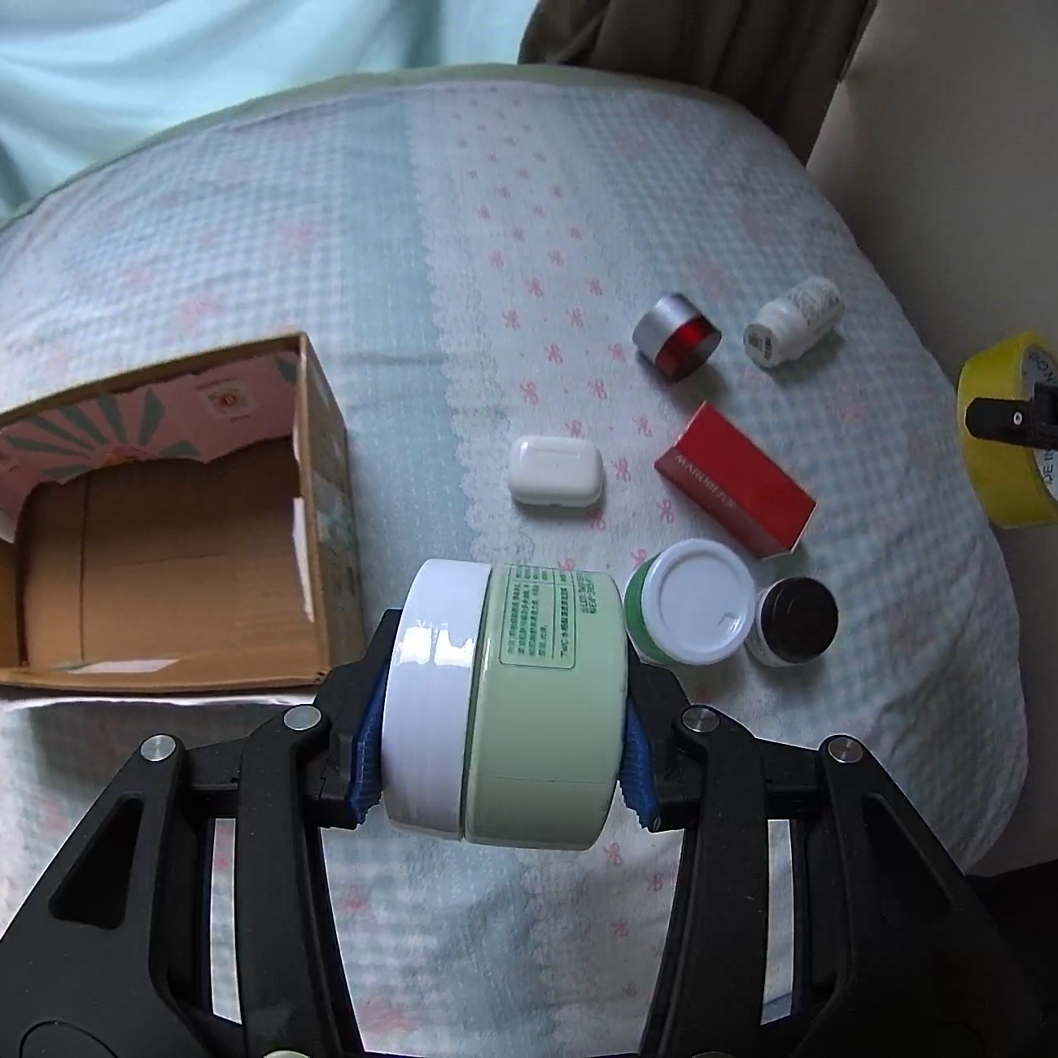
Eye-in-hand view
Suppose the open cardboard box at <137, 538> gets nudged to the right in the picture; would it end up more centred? yes
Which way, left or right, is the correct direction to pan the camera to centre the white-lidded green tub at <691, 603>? right
